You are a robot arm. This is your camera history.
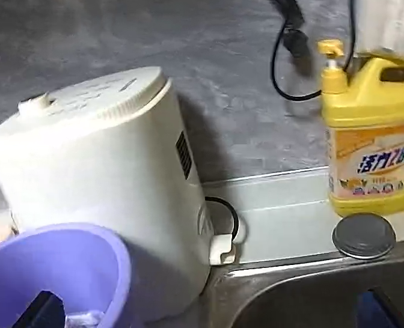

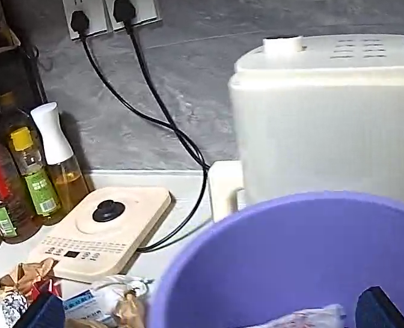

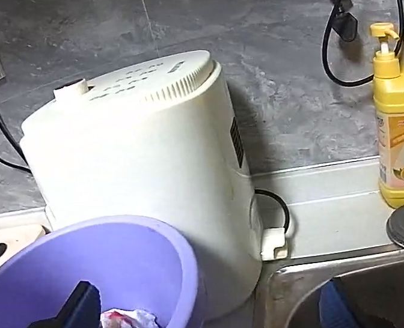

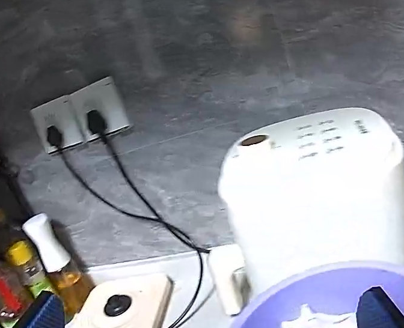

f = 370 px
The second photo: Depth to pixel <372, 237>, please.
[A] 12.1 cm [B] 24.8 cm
[B]
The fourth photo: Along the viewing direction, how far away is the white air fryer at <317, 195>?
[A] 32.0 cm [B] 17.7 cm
[A]
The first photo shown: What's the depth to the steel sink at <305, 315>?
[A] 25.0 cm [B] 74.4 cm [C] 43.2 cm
[C]
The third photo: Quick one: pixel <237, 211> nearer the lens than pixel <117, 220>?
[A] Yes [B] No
[B]
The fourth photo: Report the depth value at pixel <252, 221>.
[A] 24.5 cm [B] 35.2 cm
[B]
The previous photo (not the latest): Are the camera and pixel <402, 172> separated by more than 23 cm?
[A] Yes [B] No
[A]
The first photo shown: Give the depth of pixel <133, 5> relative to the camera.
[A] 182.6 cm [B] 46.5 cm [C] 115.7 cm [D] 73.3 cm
[B]
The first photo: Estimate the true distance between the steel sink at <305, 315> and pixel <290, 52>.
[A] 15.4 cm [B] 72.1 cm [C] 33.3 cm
[C]
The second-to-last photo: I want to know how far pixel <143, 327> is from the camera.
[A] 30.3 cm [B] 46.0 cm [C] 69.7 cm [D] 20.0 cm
[A]
